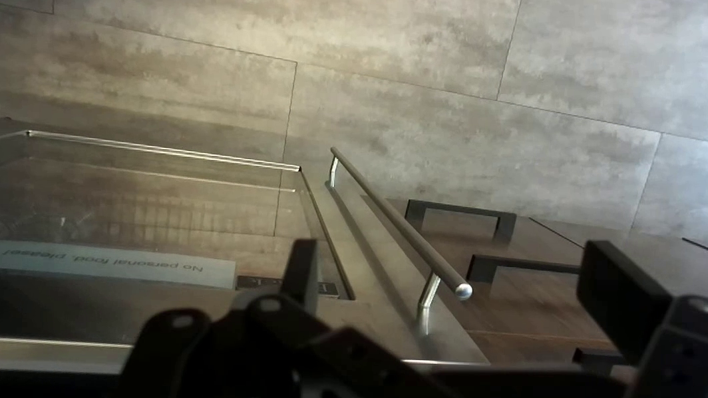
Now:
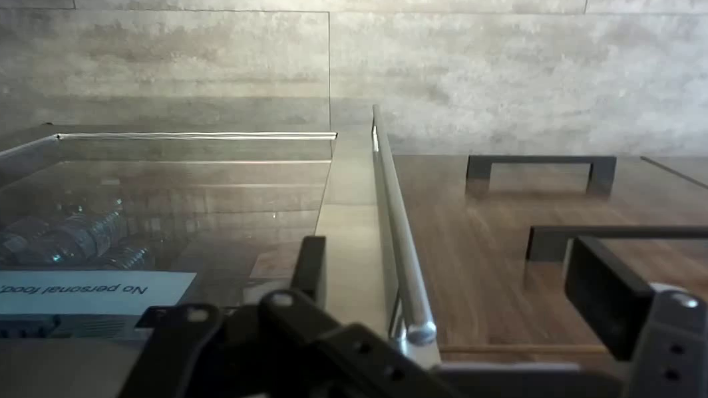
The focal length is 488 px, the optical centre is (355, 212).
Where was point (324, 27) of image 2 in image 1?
[291, 74]
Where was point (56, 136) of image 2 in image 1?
[26, 132]
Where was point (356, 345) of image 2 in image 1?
on the gripper
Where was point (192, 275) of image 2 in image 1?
[232, 263]
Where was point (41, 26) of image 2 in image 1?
[12, 24]
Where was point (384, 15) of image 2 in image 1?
[343, 73]
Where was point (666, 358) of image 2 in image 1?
on the gripper
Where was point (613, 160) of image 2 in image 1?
[514, 216]
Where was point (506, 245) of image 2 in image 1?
hidden
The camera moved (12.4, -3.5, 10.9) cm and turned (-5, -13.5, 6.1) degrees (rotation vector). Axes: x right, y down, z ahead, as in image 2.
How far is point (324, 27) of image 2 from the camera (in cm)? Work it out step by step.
Match in image 1: (291, 74)
Lens distortion: small
Without the rotation = (291, 74) rotated by (5, 13.5, -6.1) degrees = (389, 29)
Shift in x = 389 - 324 = 65 px
Pixels from centre = 389 - 355 = 34 px
Depth = (focal length * move right - pixels from centre * move ahead) / shift = (488 * 12.4 - 34 * 10.9) / 65 = (6051.2 - 370.6) / 65 = 5680.6 / 65 = 87.4 cm
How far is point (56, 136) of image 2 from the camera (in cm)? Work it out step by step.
Match in image 1: (26, 132)
Lens distortion: small
Without the rotation = (26, 132) rotated by (5, 13.5, -6.1) degrees = (162, 126)
Shift in x = 162 - 56 = 106 px
Pixels from centre = 162 - 355 = -193 px
Depth = (focal length * move right - pixels from centre * move ahead) / shift = (488 * 12.4 - (-193) * 10.9) / 106 = (6051.2 - (-2103.7)) / 106 = 8154.9 / 106 = 76.9 cm
